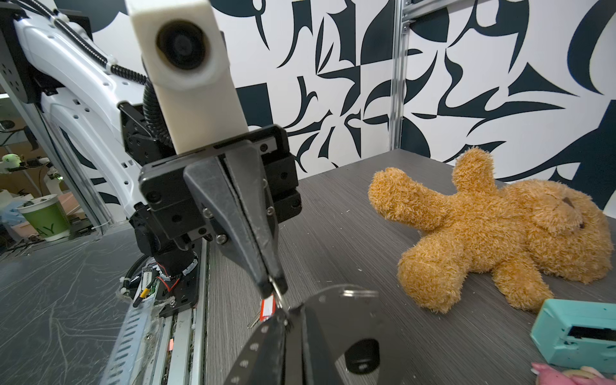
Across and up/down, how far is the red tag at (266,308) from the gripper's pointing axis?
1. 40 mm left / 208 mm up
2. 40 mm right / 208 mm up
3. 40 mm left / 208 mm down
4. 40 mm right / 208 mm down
3.
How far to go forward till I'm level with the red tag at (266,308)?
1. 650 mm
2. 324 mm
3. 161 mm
3.
